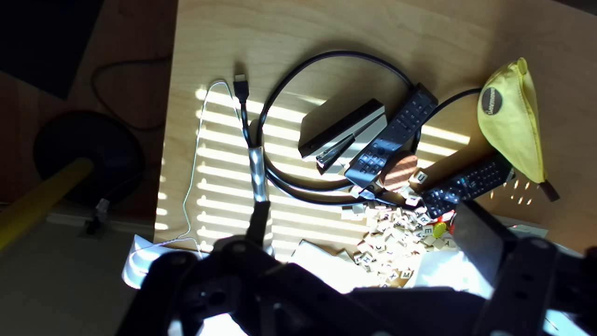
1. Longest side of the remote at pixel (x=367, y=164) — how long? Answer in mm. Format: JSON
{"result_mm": 176}
